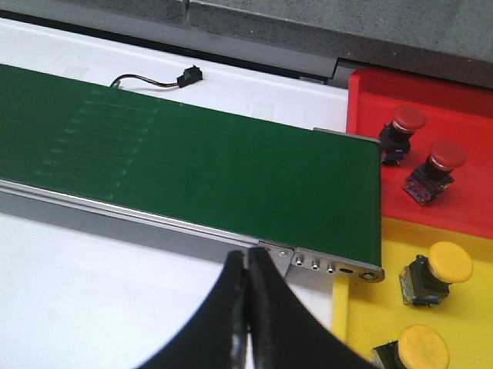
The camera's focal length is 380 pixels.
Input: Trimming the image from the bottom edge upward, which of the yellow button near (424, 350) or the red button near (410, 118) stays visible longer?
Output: the red button
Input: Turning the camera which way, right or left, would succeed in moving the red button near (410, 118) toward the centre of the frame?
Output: right
